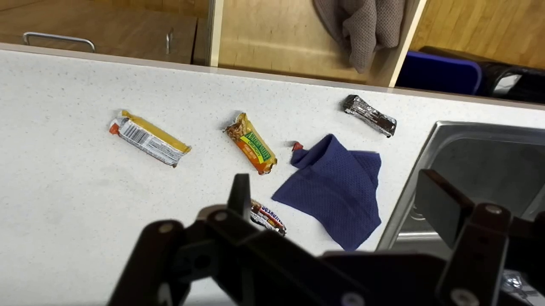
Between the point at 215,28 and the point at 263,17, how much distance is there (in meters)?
0.130

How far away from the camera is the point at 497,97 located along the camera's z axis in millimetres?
1129

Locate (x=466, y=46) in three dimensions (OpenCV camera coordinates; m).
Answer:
(0.905, -0.487, 1.474)

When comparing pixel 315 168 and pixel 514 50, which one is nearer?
pixel 315 168

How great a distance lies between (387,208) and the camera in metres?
0.718

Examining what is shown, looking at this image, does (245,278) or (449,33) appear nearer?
(245,278)

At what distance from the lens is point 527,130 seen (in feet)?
2.216

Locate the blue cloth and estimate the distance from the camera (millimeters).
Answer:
(340, 191), 625 millimeters

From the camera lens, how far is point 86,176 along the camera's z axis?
534mm

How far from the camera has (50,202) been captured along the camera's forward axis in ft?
1.792

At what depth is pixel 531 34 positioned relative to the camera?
150.2 cm

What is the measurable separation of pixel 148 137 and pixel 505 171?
79.3cm

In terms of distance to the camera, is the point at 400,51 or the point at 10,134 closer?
the point at 10,134

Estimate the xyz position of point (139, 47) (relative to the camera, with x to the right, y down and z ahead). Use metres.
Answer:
(-0.289, -0.217, 0.661)

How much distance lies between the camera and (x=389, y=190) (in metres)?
0.690

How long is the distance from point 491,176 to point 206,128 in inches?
26.53

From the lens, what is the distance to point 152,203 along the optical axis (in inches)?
23.16

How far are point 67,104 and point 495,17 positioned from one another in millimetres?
1717
